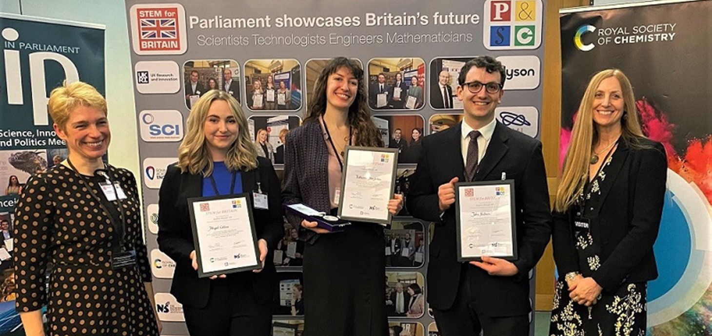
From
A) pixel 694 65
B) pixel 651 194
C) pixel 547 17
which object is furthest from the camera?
pixel 547 17

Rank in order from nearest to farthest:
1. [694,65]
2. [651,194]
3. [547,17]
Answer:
[651,194] → [694,65] → [547,17]

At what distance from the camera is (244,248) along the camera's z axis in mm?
2266

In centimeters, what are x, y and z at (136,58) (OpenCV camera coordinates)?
(-143, -71, 315)

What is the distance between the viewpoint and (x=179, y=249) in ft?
7.47

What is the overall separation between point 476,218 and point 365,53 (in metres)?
1.40

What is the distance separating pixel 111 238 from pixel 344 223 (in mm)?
1040

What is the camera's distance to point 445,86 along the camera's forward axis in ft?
10.0

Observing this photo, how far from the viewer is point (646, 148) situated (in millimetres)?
2092

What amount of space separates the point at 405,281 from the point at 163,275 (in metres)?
1.67

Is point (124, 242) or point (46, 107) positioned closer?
point (124, 242)

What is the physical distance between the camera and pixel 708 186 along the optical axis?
9.79 ft

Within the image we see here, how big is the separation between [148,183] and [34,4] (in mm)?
2174

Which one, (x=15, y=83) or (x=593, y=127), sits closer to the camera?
(x=593, y=127)

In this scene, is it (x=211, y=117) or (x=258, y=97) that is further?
(x=258, y=97)

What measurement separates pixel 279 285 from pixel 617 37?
270 cm

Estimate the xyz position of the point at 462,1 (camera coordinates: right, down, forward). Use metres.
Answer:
(0.65, -1.02, 2.97)

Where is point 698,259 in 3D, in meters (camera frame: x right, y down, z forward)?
(2.15, 0.57, 3.04)

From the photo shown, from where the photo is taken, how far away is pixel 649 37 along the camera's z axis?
297 centimetres

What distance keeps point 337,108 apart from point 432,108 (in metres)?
0.80

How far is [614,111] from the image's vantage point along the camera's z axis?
7.03ft

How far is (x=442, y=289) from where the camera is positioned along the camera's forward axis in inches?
89.4

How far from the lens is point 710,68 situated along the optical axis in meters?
2.88
